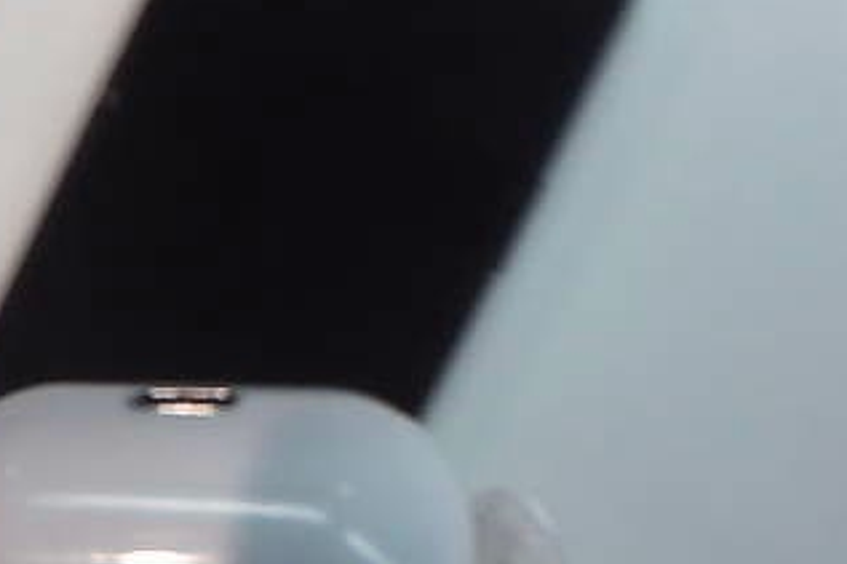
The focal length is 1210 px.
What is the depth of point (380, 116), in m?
0.214
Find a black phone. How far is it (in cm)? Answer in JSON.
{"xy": [372, 30], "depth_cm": 21.6}
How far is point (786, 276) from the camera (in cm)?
20.4
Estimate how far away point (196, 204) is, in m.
0.223
